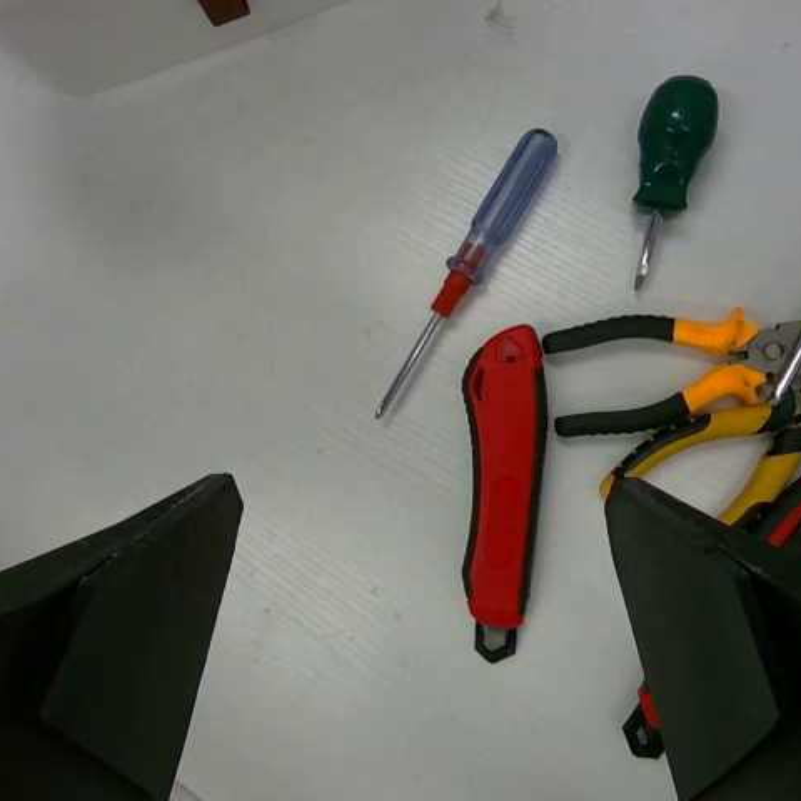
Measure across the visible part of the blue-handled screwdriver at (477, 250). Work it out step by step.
Real size ≈ 16.3 cm
Endpoints: (376, 418), (549, 132)
Size in the image = √((549 - 376)² + (418 - 132)²) = 334 px
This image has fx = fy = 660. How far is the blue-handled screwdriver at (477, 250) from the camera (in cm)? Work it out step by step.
Distance from the camera = focal length × real size / size in the image = 660 × 16.3 / 334 = 32.2 cm
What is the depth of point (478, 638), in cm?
31.7
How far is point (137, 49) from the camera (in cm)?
36.1
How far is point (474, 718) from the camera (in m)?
0.32
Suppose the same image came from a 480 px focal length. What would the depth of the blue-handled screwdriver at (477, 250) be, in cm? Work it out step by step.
Distance from the camera = focal length × real size / size in the image = 480 × 16.3 / 334 = 23.4 cm
